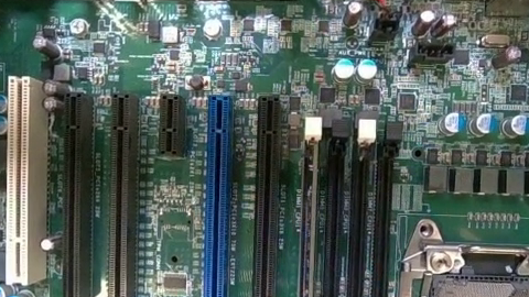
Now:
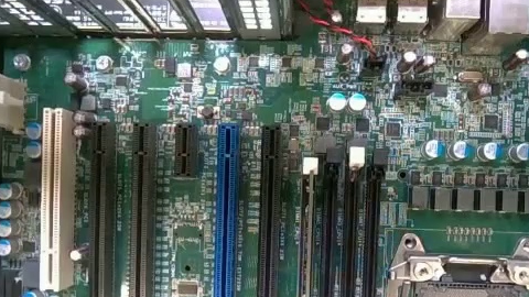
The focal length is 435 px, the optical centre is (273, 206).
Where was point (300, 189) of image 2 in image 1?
[301, 170]
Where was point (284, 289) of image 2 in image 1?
[284, 283]
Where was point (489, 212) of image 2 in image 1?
[516, 196]
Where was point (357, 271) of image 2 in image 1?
[366, 262]
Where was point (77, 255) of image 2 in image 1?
[49, 245]
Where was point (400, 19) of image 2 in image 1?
out of view
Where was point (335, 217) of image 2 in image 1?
[341, 201]
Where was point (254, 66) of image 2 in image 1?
[249, 30]
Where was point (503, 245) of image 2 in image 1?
out of view
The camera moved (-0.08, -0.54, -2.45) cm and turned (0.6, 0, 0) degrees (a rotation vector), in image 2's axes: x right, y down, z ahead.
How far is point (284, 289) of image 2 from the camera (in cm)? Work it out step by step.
Match in image 1: (284, 283)
Lens distortion: small
Corrected for the turn = (284, 283) rotated by (-0.6, 0, 0) degrees = (284, 288)
Shift in y = 288 - 289 = -1 px, too small to triangulate
Depth ≈ 21.1 cm
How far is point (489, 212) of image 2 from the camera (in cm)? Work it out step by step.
Match in image 1: (516, 196)
Lens distortion: small
Corrected for the turn = (516, 196) rotated by (-0.6, 0, 0) degrees = (516, 201)
Shift in x = 516 - 489 = 27 px
Pixels from centre = 516 - 273 = 243 px
Depth = (focal length * move right - pixels from centre * move ahead) / shift = (435 * (-0.08) - 243 * (-2.45)) / 27 = (-34.8 - (-595.35)) / 27 = 560.55 / 27 = 20.8 cm
